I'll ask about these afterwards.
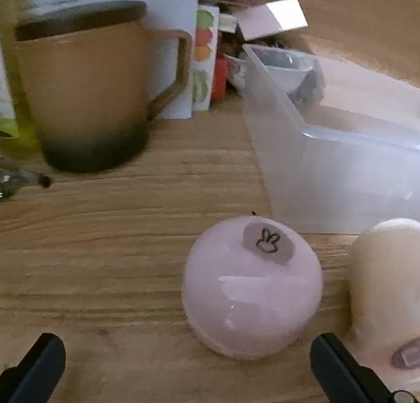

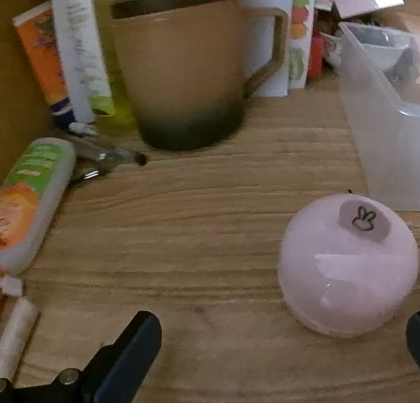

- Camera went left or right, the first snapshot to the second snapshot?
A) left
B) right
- A)
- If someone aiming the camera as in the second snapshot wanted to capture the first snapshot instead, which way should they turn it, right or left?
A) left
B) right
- B)
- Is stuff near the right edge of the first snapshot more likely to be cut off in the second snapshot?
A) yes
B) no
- A)
